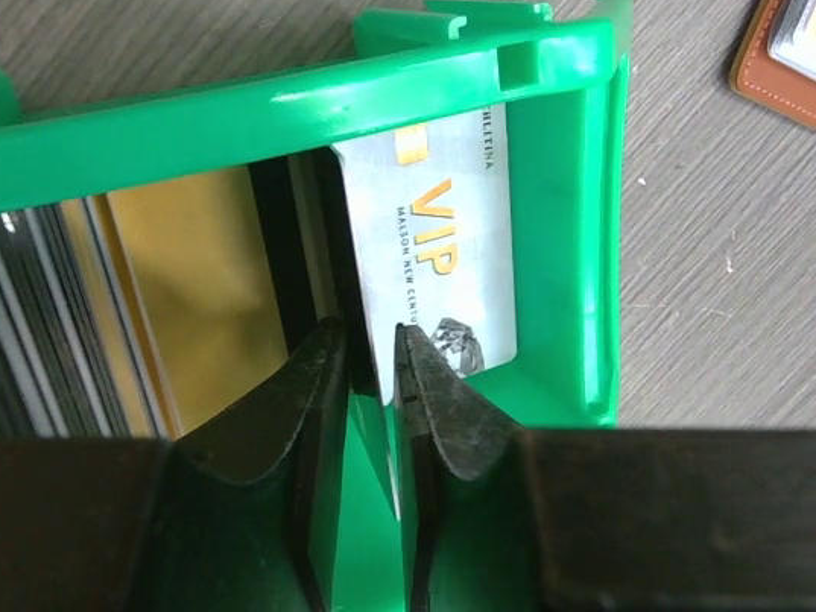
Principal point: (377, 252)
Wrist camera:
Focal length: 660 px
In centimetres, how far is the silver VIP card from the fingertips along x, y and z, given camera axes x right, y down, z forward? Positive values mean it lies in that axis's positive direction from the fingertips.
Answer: (1.4, -3.7, 1.3)
